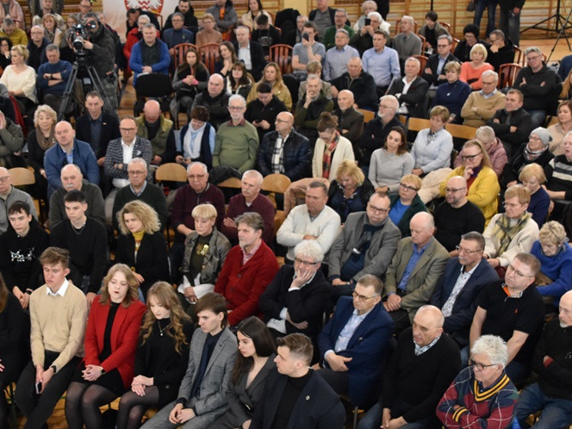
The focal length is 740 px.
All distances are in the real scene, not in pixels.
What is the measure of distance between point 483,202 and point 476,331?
142 centimetres

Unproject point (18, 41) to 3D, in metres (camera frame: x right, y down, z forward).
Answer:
(-3.38, -2.19, 9.23)

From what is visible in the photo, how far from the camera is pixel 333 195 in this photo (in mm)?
5364

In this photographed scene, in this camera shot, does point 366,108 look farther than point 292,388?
Yes

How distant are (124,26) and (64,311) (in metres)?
7.65

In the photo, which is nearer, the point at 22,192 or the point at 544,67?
the point at 22,192

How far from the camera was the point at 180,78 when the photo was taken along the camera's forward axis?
7897 millimetres

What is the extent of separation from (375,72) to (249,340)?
4995mm

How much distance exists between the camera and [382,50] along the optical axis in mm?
8008

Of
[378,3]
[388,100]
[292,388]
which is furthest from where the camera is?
[378,3]

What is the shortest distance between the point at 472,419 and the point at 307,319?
112cm

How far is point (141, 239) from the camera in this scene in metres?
4.74

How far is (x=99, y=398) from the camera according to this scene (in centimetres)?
398

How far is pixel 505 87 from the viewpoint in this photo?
793 cm

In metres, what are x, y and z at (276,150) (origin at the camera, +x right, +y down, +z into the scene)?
(-0.08, -0.53, 6.11)

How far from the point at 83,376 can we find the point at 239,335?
100cm

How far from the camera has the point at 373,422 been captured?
12.5 feet

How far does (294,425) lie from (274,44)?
674 cm

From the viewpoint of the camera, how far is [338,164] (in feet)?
19.3

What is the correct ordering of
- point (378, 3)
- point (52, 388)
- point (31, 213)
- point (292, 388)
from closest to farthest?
point (292, 388)
point (52, 388)
point (31, 213)
point (378, 3)

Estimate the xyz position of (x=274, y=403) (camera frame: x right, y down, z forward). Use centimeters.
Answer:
(-5, 86, 340)

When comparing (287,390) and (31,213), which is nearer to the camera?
(287,390)

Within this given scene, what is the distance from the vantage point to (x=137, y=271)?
4762 mm
